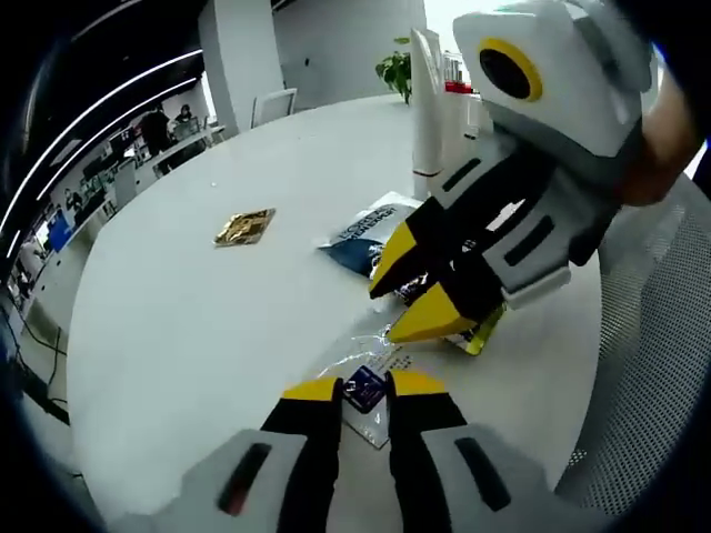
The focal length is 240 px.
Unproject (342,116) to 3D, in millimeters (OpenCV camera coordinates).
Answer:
(-65, -531, 710)

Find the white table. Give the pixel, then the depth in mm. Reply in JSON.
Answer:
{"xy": [201, 322], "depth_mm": 162}

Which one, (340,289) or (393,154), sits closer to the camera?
(340,289)

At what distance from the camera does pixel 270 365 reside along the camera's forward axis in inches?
5.29

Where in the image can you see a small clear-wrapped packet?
(367, 391)

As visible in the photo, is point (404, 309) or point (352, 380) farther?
point (404, 309)

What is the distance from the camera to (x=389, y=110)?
736 millimetres

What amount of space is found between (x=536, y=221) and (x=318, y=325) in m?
0.140

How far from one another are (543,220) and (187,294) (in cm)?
27.4

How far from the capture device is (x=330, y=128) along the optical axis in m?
0.568

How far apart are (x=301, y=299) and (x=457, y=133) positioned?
0.741 ft

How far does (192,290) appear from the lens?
0.188 meters

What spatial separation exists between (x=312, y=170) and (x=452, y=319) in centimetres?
32.7

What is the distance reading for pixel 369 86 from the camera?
2.200 m

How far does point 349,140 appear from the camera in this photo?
450 millimetres

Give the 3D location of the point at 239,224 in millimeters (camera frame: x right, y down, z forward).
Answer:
(-148, -50, 256)

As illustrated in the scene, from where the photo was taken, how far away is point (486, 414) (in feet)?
0.323

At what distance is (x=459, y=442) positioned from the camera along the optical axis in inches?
2.03

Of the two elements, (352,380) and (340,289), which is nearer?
(352,380)
